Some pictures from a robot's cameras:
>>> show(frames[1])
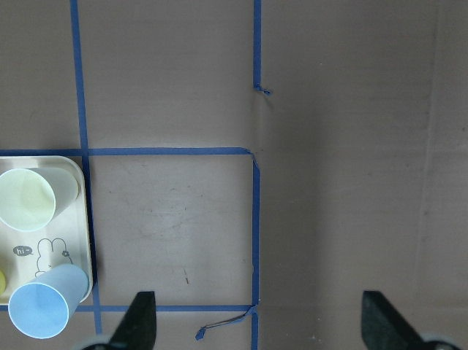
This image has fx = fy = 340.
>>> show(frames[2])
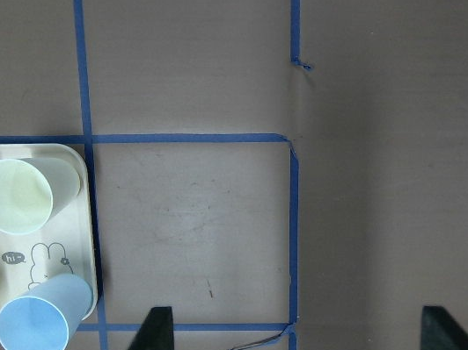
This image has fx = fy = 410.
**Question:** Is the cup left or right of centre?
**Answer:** left

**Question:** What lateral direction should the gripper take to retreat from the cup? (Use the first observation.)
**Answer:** right

